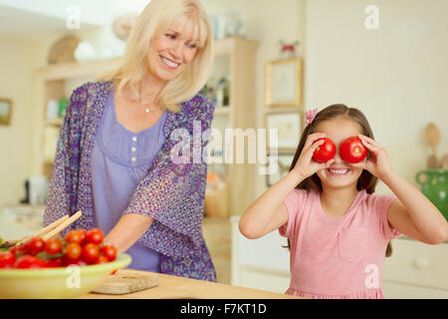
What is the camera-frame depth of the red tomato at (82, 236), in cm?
85.7
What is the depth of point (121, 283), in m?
0.958
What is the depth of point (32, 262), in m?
0.806
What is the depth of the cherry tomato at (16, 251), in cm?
88.1
